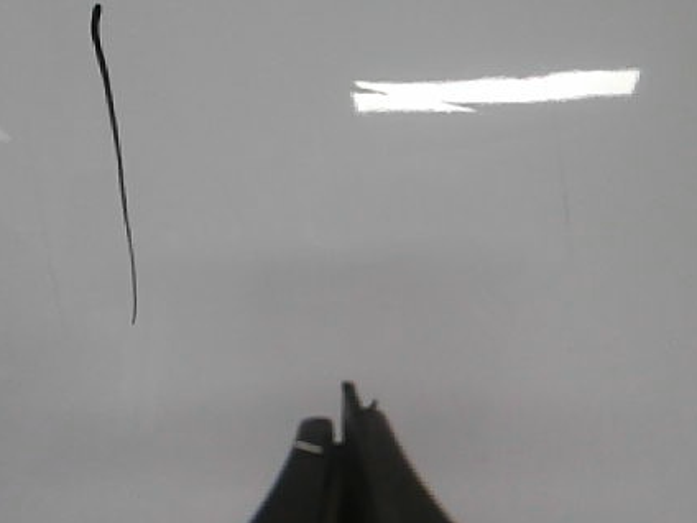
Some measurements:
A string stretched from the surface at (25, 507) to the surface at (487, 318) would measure 23 centimetres.
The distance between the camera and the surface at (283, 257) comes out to 35 centimetres.
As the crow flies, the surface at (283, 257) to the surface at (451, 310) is 8 centimetres.
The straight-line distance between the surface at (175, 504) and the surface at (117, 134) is 17 centimetres.
